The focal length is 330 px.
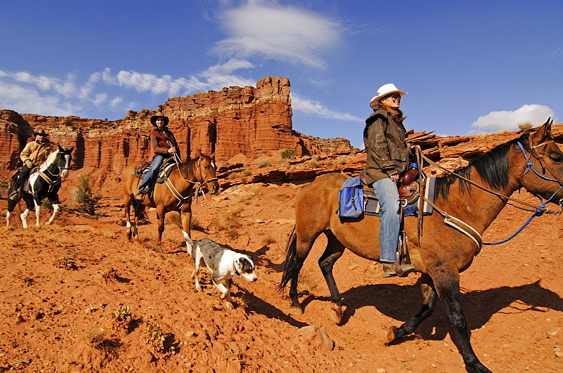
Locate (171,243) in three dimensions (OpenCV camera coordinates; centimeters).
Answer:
(-361, 185, 1056)

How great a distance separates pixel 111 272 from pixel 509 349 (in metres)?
6.76

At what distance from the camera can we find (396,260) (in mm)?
5154

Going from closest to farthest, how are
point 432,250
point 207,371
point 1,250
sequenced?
1. point 207,371
2. point 432,250
3. point 1,250

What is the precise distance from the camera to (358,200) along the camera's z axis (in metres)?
5.62

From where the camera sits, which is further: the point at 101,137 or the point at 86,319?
the point at 101,137

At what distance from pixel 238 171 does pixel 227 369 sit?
28090 mm

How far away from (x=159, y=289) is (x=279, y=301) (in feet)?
9.78

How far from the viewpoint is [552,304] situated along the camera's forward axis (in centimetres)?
634

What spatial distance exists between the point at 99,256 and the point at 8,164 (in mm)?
72619

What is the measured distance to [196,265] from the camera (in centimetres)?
640

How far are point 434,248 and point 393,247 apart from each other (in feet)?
1.89

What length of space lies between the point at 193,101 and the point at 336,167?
1925 inches

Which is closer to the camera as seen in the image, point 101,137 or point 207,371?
point 207,371

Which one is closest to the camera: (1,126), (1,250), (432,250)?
(432,250)

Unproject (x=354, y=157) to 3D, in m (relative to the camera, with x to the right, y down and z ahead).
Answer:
(5.58, -2.22, 25.31)

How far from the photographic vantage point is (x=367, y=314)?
7.07 metres

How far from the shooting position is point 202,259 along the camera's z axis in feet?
22.2

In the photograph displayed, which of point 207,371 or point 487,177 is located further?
point 487,177

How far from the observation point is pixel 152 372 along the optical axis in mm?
3643

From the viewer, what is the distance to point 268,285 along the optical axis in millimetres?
8567

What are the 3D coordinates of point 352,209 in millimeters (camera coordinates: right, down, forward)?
(1200, 383, 5616)

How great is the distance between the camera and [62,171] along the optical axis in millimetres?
10407
